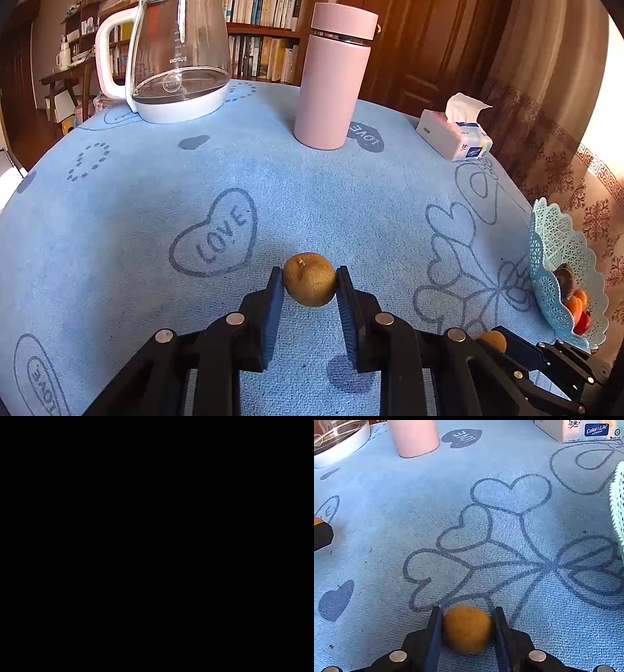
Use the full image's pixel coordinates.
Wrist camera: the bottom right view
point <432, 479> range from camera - 235 millimeters.
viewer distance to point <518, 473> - 220 millimeters.
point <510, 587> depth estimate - 138 millimeters.
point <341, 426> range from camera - 315 millimeters.
